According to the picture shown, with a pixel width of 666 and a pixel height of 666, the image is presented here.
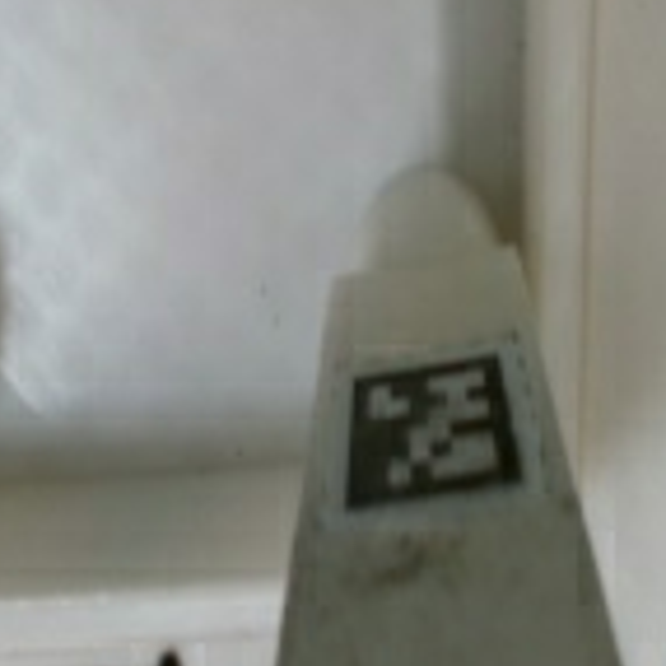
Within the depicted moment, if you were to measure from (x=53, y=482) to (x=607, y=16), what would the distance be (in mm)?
121

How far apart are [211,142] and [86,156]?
0.079 ft

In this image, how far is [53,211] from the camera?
0.15 meters

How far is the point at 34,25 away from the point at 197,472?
0.06 metres

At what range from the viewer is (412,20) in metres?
0.14

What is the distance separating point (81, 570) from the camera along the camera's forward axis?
14.1 centimetres

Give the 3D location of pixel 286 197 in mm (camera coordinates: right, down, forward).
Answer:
(-9, -15, 145)

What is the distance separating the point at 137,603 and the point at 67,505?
0.03 m

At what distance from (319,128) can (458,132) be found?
0.03 metres

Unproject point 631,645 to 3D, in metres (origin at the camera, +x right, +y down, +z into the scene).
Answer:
(0.055, 0.032, 0.131)

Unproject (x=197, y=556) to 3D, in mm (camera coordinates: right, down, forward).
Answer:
(-25, 23, 139)

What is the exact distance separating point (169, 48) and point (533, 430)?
8.6 cm

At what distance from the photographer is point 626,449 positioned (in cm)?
12.3

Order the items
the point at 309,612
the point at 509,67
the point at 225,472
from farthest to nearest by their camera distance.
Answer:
the point at 225,472
the point at 509,67
the point at 309,612

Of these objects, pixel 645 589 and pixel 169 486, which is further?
pixel 169 486

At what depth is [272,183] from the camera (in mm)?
145

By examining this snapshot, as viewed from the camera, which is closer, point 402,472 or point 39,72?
point 402,472

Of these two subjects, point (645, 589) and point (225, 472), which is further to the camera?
point (225, 472)

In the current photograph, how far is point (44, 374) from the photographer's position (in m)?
0.16

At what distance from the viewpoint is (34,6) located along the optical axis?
0.14m

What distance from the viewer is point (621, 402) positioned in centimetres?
12.1

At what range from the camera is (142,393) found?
6.15 inches

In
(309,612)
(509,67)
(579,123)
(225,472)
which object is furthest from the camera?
(225,472)
